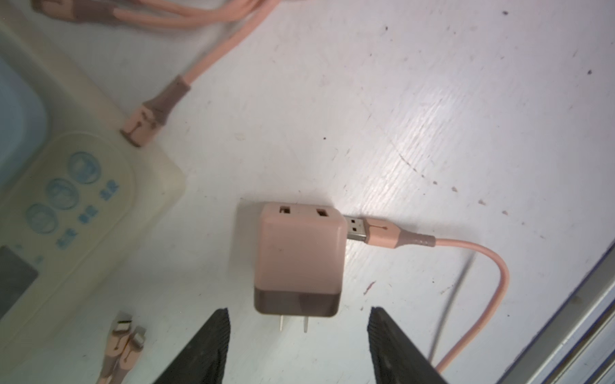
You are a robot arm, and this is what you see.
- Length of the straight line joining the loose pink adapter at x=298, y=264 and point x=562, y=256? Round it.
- 16 cm
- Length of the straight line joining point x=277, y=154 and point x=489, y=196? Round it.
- 12 cm
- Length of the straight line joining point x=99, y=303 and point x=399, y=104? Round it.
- 19 cm
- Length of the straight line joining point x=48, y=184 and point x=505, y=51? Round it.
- 21 cm
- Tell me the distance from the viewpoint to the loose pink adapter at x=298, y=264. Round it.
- 10 cm
